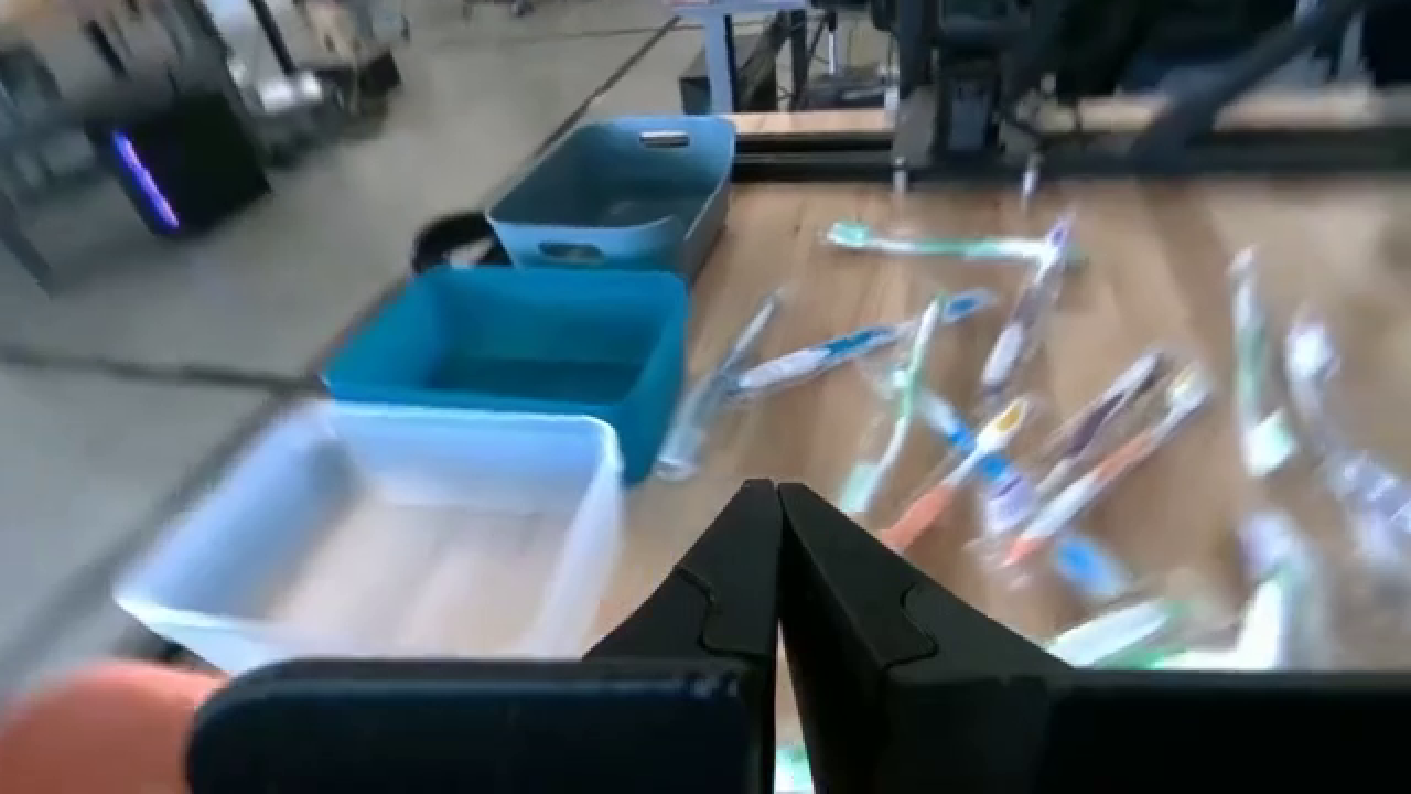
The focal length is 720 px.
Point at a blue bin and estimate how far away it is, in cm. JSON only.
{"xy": [620, 201], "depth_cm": 66.6}
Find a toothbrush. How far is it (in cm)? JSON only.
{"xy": [1187, 389], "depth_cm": 39.7}
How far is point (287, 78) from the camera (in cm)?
385.3
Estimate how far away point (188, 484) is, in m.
1.82
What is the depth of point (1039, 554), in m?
0.33
